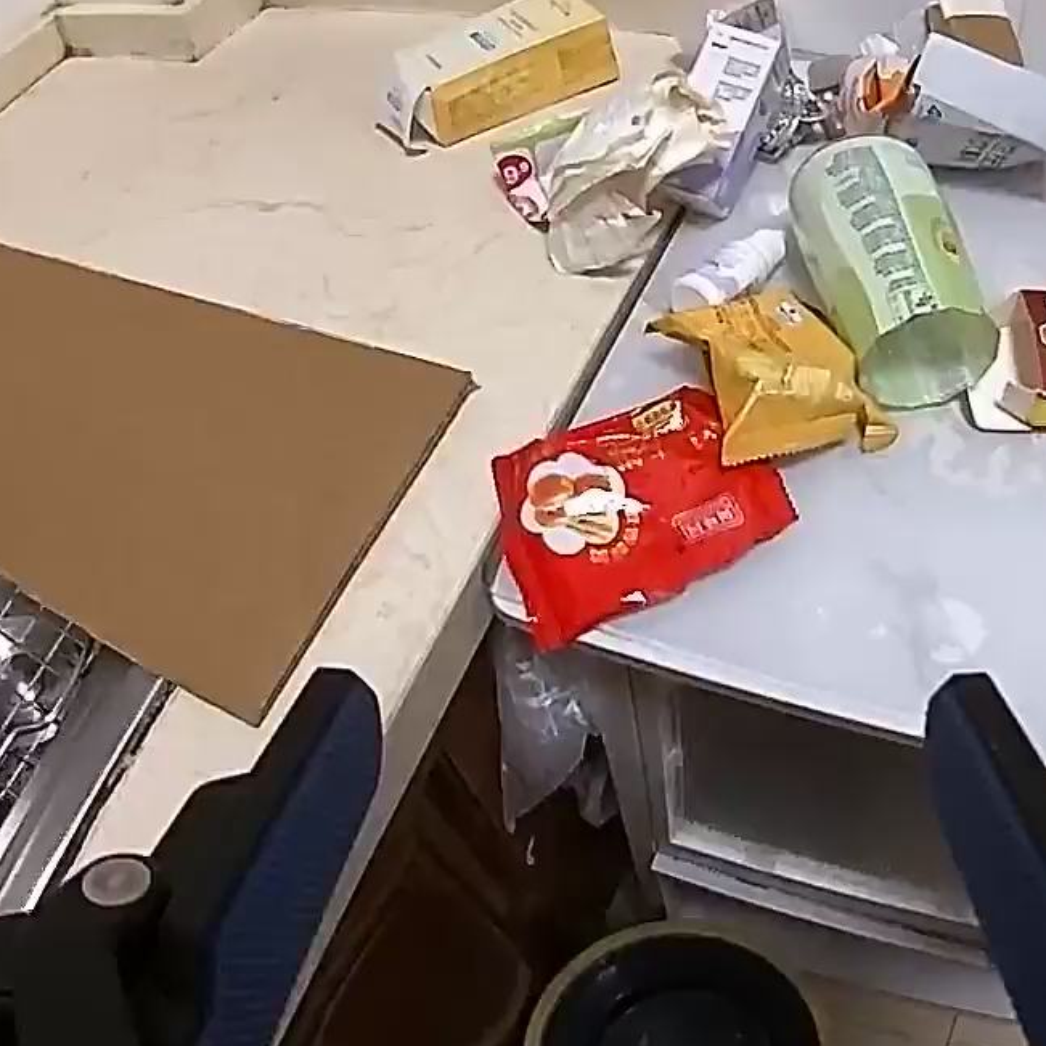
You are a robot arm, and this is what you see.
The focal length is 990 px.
Can the camera see the cardboard sheet right now? Yes or no?
Yes.

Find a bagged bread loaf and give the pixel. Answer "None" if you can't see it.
None

Find the depth of the red snack wrapper @ 637,516. Give it in cm. Answer "None" if you can't see it.
34.8

distance from camera to the yellow wrapper @ 773,371 (cm)? Answer "None" if you can't see it.
36.3

Give the pixel coordinates of a silver carton. Answer "None" if you can't see it.
990,106

